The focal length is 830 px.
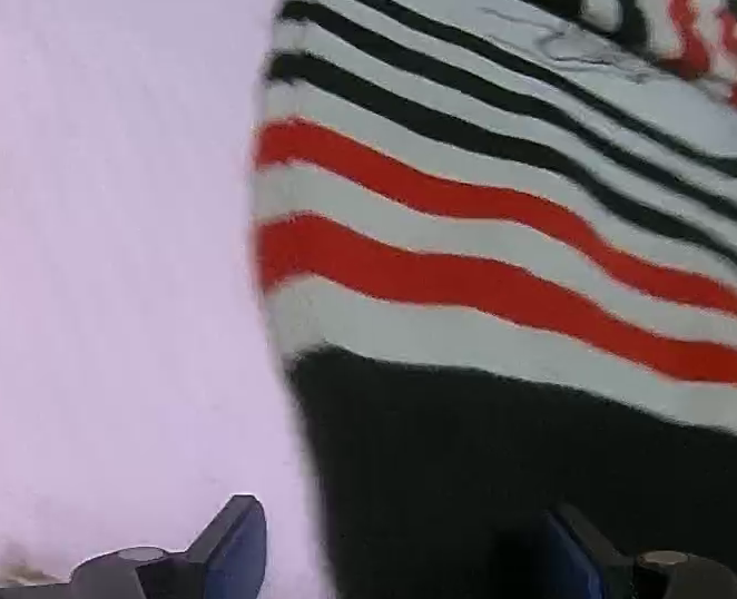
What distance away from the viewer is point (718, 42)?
440 millimetres

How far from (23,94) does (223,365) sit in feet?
0.31

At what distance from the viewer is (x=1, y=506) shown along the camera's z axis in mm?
137

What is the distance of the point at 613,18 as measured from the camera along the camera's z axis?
39.2cm

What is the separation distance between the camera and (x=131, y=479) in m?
0.15

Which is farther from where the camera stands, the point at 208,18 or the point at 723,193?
the point at 723,193

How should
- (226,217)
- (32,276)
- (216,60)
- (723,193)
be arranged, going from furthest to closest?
1. (723,193)
2. (216,60)
3. (226,217)
4. (32,276)

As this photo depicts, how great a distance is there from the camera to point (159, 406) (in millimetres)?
164

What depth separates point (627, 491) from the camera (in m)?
0.20

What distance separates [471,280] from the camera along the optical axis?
0.735 ft

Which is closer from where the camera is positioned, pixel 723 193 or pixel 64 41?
pixel 64 41

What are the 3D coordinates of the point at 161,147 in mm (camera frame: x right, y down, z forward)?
(-54, -40, 209)

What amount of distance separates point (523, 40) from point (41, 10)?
19.7 centimetres

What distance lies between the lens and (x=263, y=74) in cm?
24.5

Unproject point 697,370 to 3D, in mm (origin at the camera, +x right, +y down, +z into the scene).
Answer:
(101, 22, 242)

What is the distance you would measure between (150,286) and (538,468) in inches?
3.89

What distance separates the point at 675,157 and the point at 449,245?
0.15 m

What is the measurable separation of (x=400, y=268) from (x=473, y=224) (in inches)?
1.41

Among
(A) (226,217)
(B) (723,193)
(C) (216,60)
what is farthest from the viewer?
(B) (723,193)

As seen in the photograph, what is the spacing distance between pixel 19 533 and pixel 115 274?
0.07m

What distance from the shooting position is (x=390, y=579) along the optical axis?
0.16 metres

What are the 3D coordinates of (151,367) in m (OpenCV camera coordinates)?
(-0.045, 0.014, 0.169)

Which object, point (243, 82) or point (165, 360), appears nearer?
point (165, 360)
